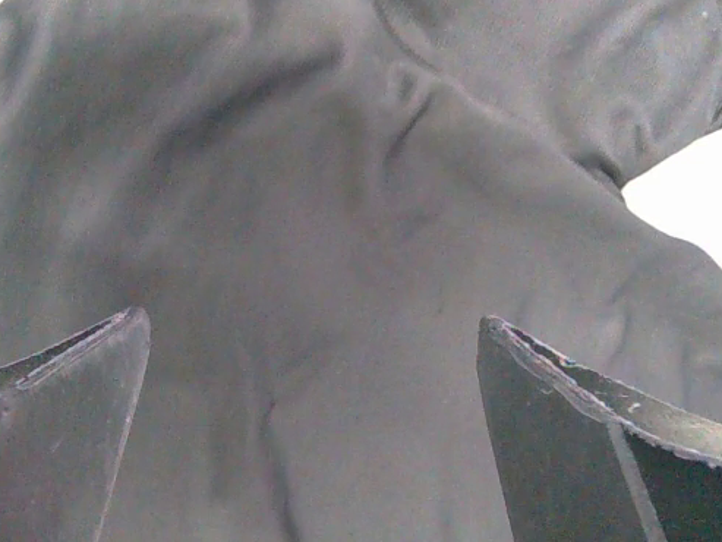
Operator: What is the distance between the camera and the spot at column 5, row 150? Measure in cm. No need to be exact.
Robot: Approx. 15 centimeters
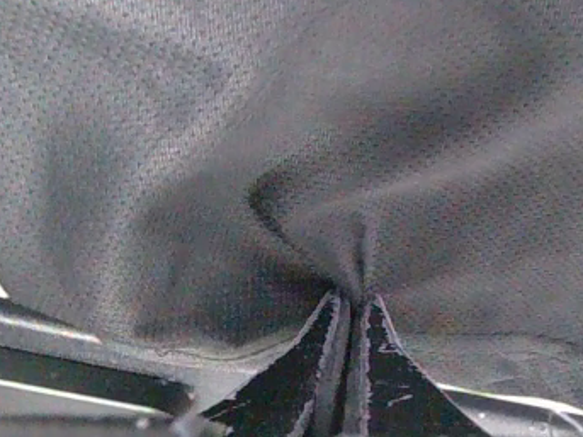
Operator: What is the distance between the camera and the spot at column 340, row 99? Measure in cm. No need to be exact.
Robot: Approx. 12 centimeters
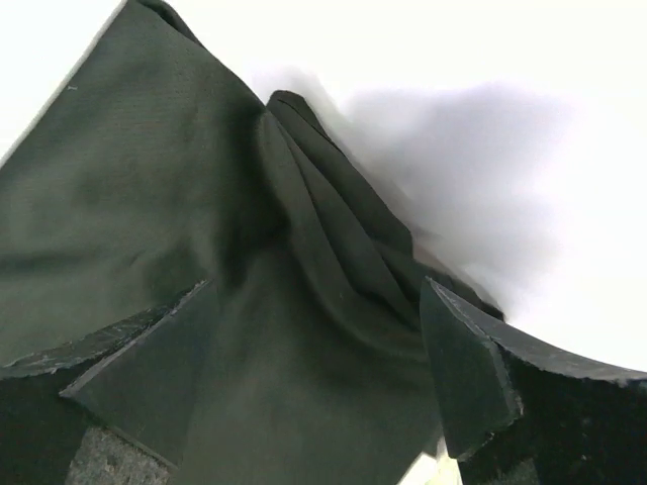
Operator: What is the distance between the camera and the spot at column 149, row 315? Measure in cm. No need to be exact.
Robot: Approx. 11 centimeters
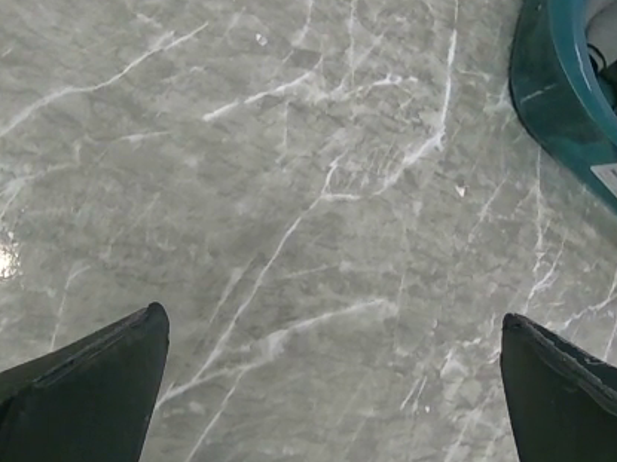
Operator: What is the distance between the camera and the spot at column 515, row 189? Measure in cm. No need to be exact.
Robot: Approx. 46 centimeters
